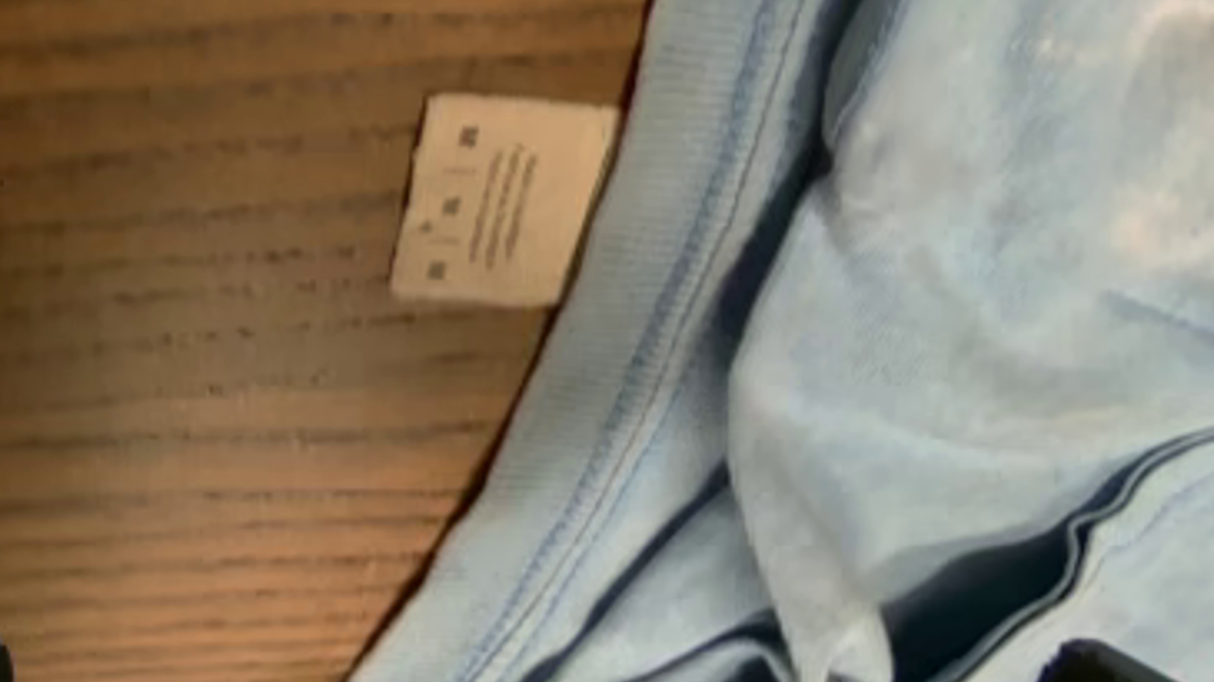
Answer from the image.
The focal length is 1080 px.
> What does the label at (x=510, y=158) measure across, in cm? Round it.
roughly 2 centimeters
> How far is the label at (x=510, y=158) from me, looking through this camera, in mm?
roughly 128 millimeters
